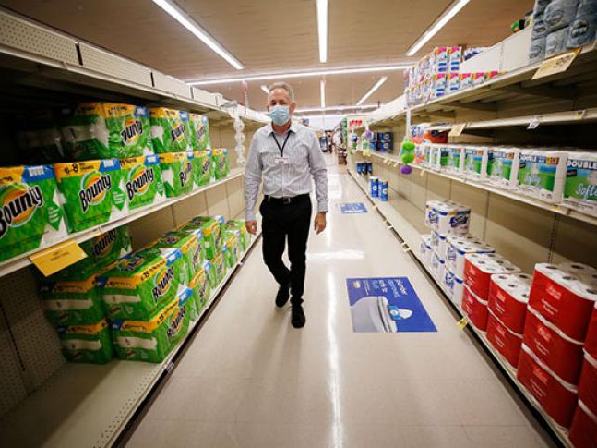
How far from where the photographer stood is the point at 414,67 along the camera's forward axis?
3.12 meters

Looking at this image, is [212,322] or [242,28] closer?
[212,322]

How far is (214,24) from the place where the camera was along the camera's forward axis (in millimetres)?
5949

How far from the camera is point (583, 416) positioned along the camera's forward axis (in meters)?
1.11

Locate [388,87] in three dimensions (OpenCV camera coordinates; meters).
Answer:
(3.97, -6.00, 12.77)

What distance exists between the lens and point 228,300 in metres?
2.72

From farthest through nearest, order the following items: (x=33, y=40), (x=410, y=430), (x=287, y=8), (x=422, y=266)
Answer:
(x=287, y=8) > (x=422, y=266) > (x=410, y=430) > (x=33, y=40)

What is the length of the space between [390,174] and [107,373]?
6.32 metres

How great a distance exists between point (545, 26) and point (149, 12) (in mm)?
6210

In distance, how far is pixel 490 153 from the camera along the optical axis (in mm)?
1909

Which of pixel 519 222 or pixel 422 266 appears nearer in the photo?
pixel 519 222

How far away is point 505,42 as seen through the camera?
91.7 inches

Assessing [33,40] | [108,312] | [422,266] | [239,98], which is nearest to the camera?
[33,40]

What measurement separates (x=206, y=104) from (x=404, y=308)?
2421 mm

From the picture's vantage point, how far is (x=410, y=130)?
3428mm

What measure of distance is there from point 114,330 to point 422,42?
29.1 feet

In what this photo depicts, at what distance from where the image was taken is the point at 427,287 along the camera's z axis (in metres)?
2.77

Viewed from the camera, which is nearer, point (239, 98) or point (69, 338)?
point (69, 338)

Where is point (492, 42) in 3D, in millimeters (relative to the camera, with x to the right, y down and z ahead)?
(5114, -4774, 7664)

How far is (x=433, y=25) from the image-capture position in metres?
6.43

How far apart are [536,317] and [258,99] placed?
586 inches

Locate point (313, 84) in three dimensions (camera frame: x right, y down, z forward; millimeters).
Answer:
(598, -5654, 11781)

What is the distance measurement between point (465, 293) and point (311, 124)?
25069 millimetres
